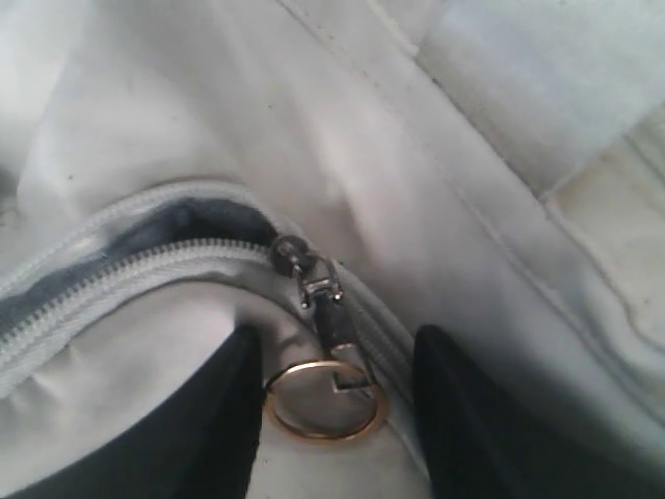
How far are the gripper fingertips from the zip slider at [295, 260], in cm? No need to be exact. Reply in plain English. The Euclidean distance from the gripper fingertips to the zip slider at [295, 260] is 3 cm.
